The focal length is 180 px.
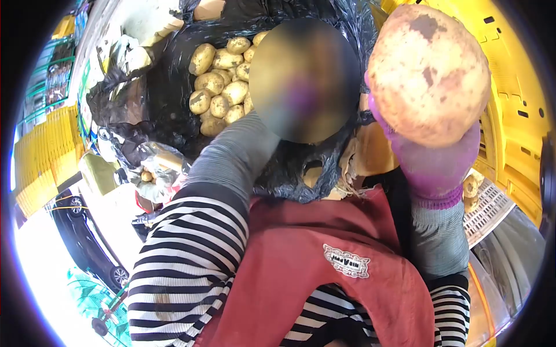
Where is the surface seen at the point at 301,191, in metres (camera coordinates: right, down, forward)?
(0.031, 0.027, 0.313)

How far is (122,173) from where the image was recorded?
2.285 ft

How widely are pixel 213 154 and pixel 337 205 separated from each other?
241 mm

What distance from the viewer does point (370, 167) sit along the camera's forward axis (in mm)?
259

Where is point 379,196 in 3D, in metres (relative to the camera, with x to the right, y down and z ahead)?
(0.194, 0.040, 0.320)

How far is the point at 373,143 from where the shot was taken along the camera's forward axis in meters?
0.24

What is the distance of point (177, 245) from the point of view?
0.12 meters

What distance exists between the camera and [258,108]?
49.3 centimetres

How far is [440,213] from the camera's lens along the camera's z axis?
144 mm

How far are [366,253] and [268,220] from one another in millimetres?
215

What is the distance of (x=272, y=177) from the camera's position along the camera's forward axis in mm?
346

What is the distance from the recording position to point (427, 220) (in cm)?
16.2

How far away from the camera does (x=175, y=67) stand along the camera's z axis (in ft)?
1.18

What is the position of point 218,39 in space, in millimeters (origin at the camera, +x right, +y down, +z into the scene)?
(-197, -412, 389)

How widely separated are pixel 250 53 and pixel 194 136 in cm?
31.4
